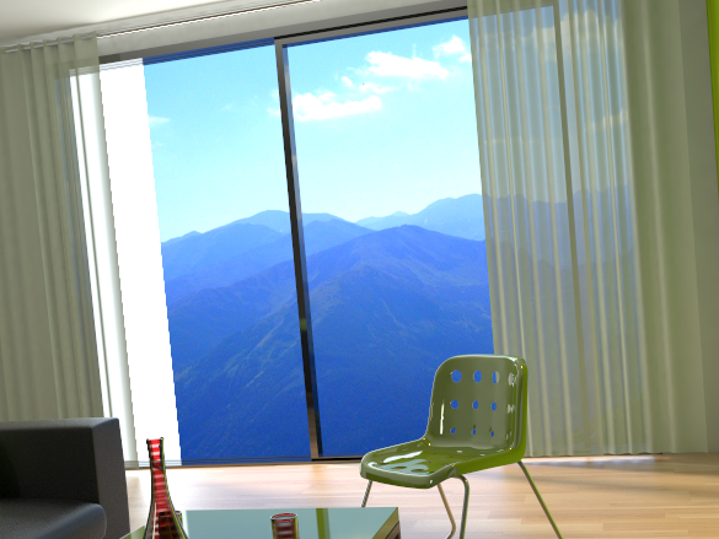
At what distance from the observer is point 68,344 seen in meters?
6.41

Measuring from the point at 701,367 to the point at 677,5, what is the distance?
1781mm

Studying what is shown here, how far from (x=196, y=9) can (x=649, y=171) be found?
2.62 metres

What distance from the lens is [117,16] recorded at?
6158 millimetres

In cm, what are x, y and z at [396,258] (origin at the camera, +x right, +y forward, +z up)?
(41, 1234, 12)

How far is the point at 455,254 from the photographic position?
12.2 meters

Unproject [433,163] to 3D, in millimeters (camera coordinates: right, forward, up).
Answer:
(801, 12255, 1159)

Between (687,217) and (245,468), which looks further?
(245,468)

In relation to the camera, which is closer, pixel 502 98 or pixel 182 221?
pixel 502 98

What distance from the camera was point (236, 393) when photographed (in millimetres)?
12332

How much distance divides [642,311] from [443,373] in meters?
1.88

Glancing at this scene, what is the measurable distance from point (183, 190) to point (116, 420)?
8.21 metres

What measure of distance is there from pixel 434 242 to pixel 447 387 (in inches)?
322

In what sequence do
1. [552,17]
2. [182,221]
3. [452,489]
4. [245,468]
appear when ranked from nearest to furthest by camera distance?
[452,489] < [552,17] < [245,468] < [182,221]

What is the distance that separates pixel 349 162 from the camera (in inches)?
487

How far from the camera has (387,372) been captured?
1238cm

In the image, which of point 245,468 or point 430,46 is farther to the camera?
point 430,46

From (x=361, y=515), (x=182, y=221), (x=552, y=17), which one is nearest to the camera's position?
(x=361, y=515)

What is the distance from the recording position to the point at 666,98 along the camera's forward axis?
18.4 feet

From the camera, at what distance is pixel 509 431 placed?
3.88m

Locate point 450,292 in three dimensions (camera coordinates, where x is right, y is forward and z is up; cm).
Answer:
(100, 1226, -27)

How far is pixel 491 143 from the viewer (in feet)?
19.1

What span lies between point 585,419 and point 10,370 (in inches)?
134
